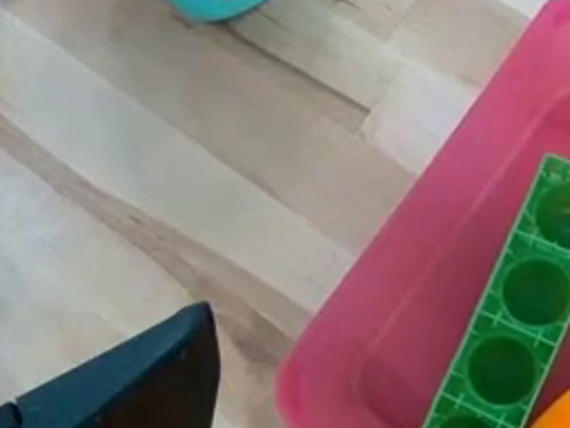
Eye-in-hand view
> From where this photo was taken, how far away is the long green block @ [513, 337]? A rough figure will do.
0.25m
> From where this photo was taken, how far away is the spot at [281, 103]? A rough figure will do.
0.34m
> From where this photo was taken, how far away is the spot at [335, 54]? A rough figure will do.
0.34m
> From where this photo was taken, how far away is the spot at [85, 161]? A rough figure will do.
0.36m
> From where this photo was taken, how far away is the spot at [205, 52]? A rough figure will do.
0.36m
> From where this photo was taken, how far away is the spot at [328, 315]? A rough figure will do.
0.31m
